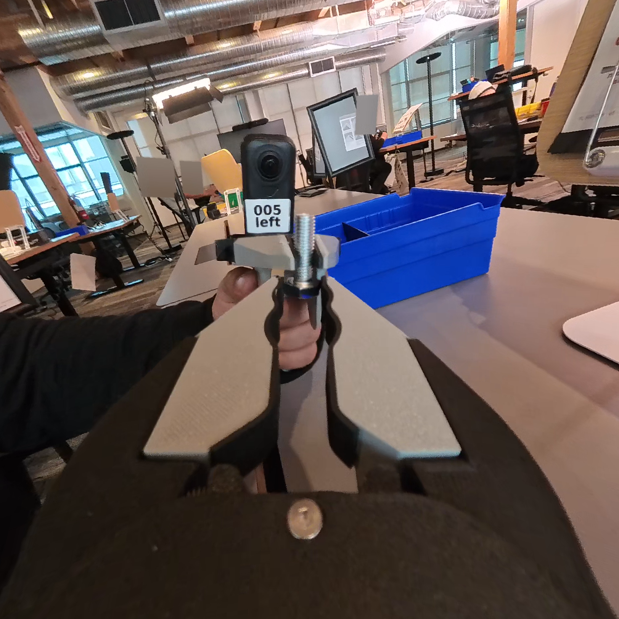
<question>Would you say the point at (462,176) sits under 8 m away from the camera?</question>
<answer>yes</answer>
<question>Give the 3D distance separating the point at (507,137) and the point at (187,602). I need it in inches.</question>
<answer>121 in</answer>
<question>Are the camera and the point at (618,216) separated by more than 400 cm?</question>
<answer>no</answer>
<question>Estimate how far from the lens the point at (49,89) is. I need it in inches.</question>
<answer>168 in</answer>
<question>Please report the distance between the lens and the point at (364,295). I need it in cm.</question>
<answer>39 cm</answer>
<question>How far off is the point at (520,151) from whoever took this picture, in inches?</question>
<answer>91 in</answer>
